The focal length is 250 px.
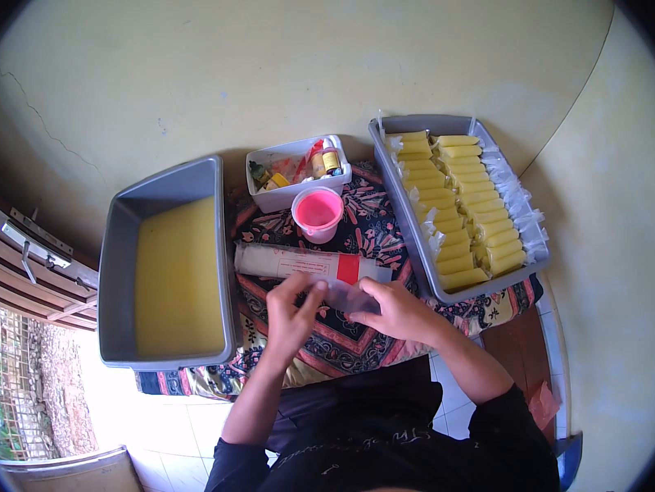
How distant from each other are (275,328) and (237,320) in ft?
0.53

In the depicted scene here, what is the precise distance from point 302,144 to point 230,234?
0.791 feet

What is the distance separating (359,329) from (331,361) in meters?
0.08

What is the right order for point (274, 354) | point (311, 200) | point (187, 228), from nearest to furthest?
point (274, 354) → point (311, 200) → point (187, 228)

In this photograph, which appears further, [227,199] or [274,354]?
[227,199]

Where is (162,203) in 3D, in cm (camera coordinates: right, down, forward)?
(-36.2, -9.8, 46.3)

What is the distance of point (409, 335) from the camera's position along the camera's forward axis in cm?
30.9

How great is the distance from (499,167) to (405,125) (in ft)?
0.78

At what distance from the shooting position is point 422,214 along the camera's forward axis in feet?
1.34

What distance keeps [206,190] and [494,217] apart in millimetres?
610

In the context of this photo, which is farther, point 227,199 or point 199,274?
point 227,199

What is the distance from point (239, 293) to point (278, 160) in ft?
0.96

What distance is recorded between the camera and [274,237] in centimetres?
50.3

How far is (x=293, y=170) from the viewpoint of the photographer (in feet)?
1.81

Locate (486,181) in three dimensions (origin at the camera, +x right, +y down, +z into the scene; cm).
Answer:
(36.9, -15.2, 48.5)

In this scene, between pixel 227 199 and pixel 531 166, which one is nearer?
pixel 227 199

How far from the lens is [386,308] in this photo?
324 millimetres

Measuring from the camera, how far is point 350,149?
21.77 inches

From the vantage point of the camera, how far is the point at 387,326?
0.32 m

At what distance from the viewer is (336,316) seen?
0.45m

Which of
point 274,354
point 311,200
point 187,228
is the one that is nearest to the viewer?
point 274,354

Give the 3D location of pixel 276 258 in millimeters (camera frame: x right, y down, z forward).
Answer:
(-96, 22, 461)

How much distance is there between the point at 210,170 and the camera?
449 mm
